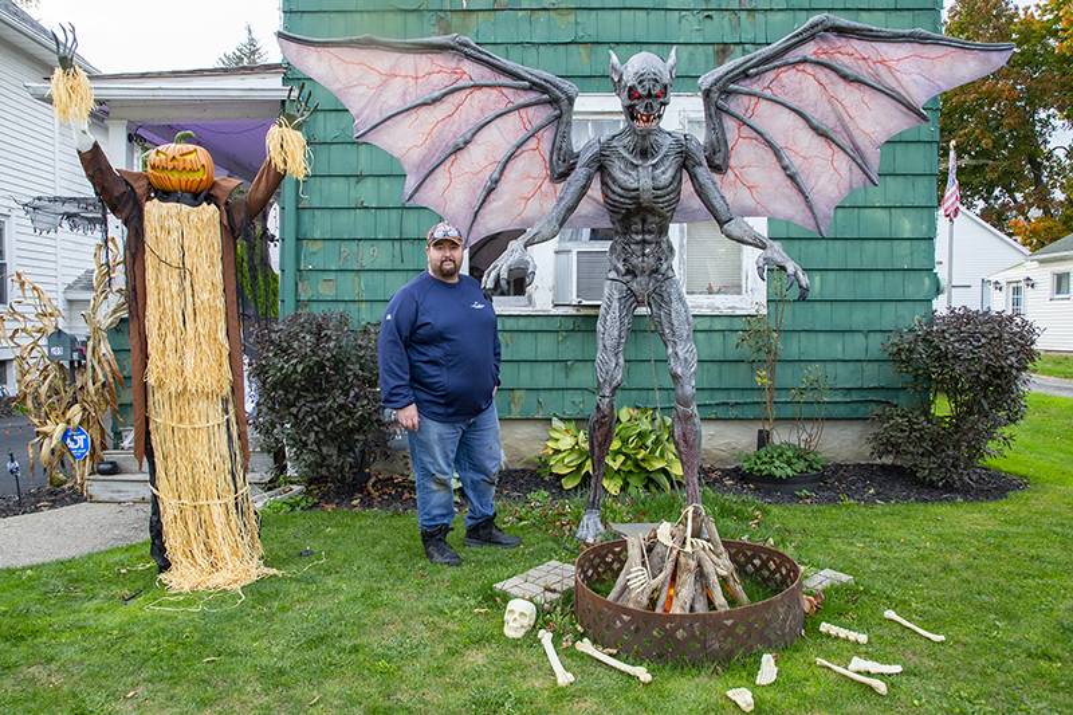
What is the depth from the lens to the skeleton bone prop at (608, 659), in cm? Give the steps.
Opposite edges: (576, 642), (652, 680)
Actual size across the line of sight ≈ 29.7 cm
Size in pixels = √((652 - 576)² + (680 - 642)²) = 85 px
Focal length ≈ 730 px
Depth = focal length · actual size / size in pixels = 730 · 29.7 / 85 = 255.1 cm
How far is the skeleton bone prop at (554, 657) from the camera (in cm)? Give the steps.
Opposite edges: (540, 629), (568, 685)
Actual size across the line of sight ≈ 22.3 cm
Size in pixels = √((568 - 540)² + (685 - 629)²) = 63 px
Depth = focal length · actual size / size in pixels = 730 · 22.3 / 63 = 258.4 cm
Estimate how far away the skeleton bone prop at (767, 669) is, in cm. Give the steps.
Opposite edges: (771, 653), (763, 686)
Actual size across the line of sight ≈ 11.2 cm
Size in pixels = √((771 - 763)² + (686 - 653)²) = 34 px
Depth = focal length · actual size / size in pixels = 730 · 11.2 / 34 = 240.5 cm
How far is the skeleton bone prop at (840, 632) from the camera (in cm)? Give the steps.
Opposite edges: (818, 626), (868, 641)
Actual size across the line of sight ≈ 19.8 cm
Size in pixels = √((868 - 818)² + (641 - 626)²) = 52 px
Depth = focal length · actual size / size in pixels = 730 · 19.8 / 52 = 278.0 cm
